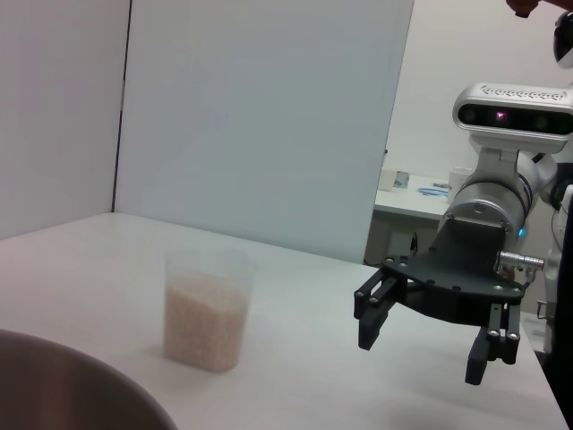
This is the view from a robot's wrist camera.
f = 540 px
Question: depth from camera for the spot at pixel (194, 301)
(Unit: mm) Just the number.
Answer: 406

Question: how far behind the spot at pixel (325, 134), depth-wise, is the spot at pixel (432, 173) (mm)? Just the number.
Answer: 1432

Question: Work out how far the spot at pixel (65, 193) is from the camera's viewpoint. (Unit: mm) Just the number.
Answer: 738

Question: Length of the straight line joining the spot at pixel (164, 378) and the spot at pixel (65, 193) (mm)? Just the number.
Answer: 428

